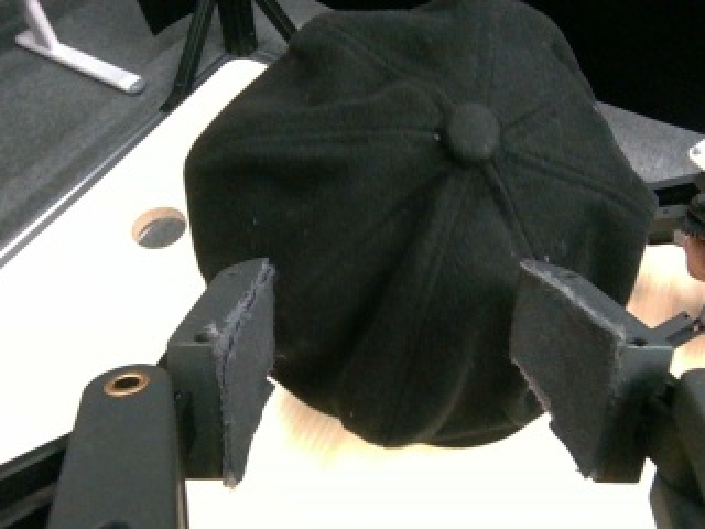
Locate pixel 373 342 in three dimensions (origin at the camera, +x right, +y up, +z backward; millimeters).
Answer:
(8, -30, -183)

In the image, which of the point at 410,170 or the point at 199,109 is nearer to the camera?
the point at 410,170

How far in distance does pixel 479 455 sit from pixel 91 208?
1.308ft

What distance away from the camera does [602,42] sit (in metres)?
1.322

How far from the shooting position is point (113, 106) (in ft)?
4.796

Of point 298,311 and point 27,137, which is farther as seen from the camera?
point 27,137

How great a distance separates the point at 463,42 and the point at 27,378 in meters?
0.379

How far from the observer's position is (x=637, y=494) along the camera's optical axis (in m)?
0.334

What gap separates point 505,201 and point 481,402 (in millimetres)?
91

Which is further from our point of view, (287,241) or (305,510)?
(305,510)

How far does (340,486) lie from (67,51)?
173.9 cm

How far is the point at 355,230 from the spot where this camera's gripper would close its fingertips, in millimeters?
59

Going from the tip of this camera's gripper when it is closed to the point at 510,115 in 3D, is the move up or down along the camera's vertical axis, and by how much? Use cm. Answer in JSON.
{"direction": "up", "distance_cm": 5.6}

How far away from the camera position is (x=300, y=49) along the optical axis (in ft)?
0.685

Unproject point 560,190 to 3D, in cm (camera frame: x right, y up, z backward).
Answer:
(7.0, 2.5, -16.0)

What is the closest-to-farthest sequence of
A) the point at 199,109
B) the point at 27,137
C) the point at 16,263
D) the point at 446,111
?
the point at 446,111 → the point at 16,263 → the point at 199,109 → the point at 27,137

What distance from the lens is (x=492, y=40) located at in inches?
6.53

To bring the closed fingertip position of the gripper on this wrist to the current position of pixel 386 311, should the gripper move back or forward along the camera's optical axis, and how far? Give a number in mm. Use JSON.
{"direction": "forward", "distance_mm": 62}

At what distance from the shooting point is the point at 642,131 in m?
1.503

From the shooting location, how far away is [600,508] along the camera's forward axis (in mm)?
329

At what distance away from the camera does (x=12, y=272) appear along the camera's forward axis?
0.405 metres

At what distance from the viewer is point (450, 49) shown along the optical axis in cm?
16.8

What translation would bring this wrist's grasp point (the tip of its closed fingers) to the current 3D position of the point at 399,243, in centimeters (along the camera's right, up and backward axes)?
(0.7, 1.5, -5.4)

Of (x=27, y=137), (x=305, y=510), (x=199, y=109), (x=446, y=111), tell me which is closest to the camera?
(x=446, y=111)

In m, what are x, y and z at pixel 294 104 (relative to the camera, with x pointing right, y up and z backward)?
(-0.023, 0.064, -0.190)

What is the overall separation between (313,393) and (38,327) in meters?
0.284

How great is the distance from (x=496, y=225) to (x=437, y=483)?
0.788 ft
